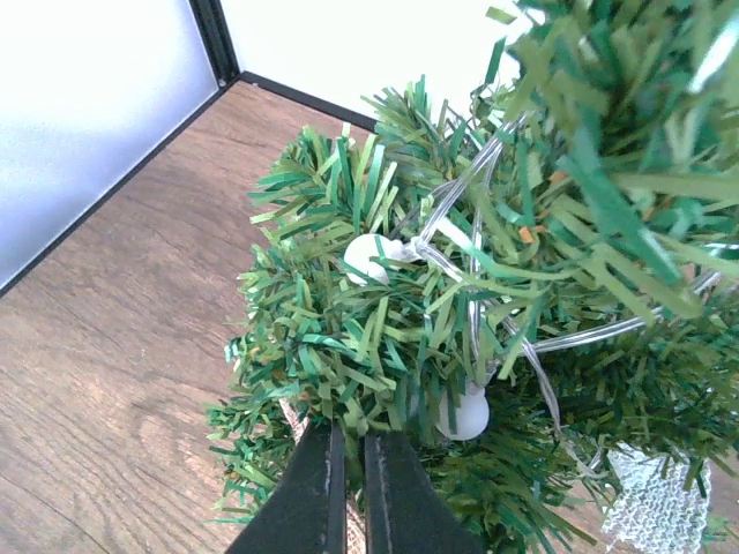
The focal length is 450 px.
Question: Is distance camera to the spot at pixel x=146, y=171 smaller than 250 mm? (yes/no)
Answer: no

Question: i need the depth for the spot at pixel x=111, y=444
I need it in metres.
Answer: 0.397 m

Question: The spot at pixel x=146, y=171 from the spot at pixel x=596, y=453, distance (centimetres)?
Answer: 57.7 cm

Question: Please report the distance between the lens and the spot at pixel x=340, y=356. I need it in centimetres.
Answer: 10.1 cm

